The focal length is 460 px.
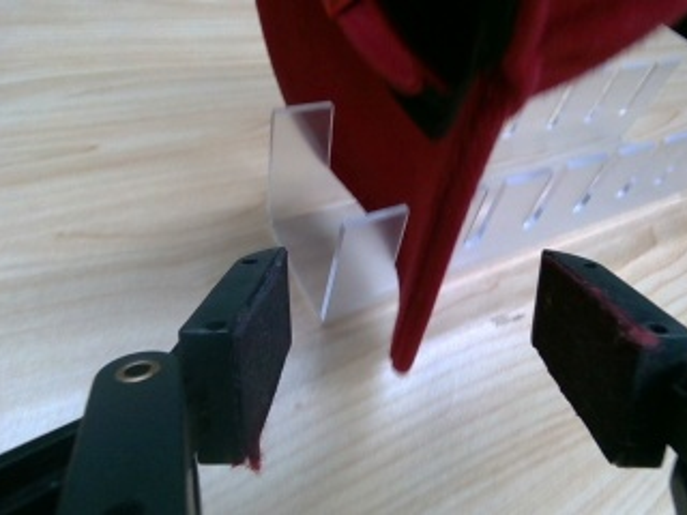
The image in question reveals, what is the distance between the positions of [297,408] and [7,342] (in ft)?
0.371

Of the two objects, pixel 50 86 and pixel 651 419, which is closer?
pixel 651 419

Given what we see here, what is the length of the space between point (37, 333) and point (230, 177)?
0.117 meters

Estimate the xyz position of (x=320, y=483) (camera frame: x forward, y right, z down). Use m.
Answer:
(0.168, -0.008, 0.082)

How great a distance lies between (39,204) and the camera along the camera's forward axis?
225 mm

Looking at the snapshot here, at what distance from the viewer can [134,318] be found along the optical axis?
7.75 inches

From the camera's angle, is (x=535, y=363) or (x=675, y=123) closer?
(x=535, y=363)

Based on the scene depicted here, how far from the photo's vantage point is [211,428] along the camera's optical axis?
74 mm

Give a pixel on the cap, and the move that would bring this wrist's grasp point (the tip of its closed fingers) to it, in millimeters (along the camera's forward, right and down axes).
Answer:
(366, 129), offset (68, -7, -55)

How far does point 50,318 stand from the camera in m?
0.191

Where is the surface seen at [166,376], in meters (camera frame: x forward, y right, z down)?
(0.066, -0.024, 0.017)

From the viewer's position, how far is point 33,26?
31.0 centimetres

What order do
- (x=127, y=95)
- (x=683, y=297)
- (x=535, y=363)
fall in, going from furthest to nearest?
(x=127, y=95) → (x=683, y=297) → (x=535, y=363)

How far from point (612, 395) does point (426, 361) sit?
135 millimetres

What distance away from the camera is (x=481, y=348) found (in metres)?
0.214

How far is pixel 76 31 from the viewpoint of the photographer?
31.7 centimetres

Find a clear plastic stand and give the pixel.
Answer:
[329,234]

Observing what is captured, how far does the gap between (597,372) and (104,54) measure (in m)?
0.337

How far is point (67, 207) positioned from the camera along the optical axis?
0.742ft
